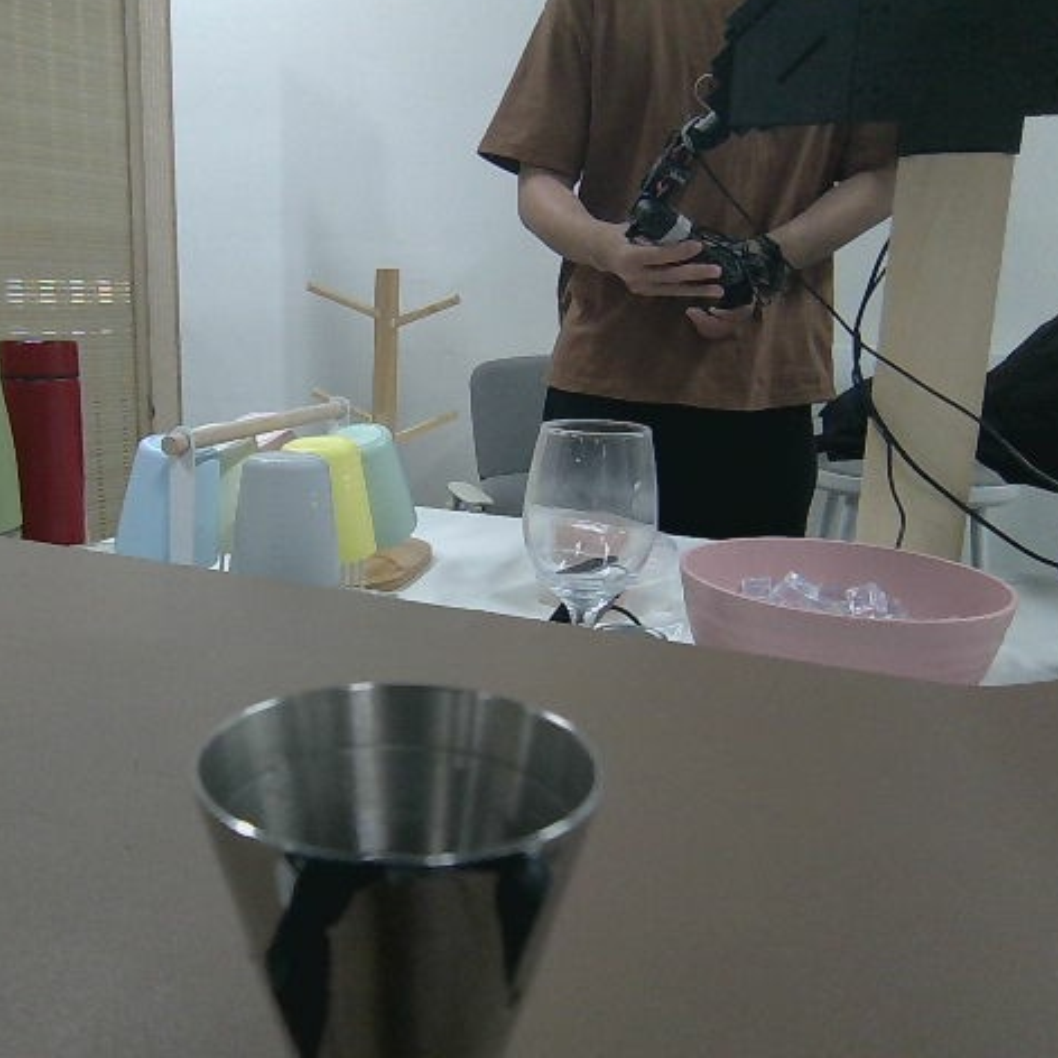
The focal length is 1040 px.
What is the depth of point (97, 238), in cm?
183.6
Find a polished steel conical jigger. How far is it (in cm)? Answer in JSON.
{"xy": [397, 823], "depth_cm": 14.3}
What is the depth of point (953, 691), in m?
0.45
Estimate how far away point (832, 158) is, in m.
1.26
